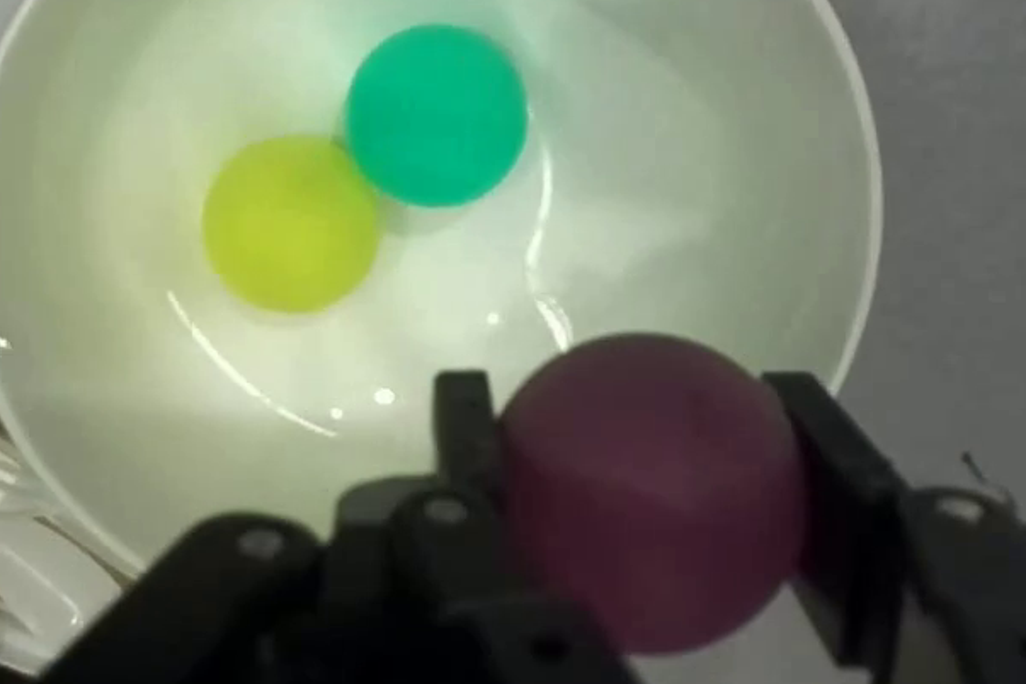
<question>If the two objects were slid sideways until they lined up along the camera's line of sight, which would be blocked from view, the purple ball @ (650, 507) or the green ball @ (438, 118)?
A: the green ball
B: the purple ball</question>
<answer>A</answer>
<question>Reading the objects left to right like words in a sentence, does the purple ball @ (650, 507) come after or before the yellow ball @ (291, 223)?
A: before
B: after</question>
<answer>B</answer>
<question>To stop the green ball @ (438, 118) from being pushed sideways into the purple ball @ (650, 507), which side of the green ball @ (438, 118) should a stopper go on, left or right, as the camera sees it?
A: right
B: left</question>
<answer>A</answer>
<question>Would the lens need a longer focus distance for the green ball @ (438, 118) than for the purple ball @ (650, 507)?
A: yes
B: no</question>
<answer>A</answer>
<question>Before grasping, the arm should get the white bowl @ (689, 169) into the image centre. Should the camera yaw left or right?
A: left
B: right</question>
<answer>B</answer>
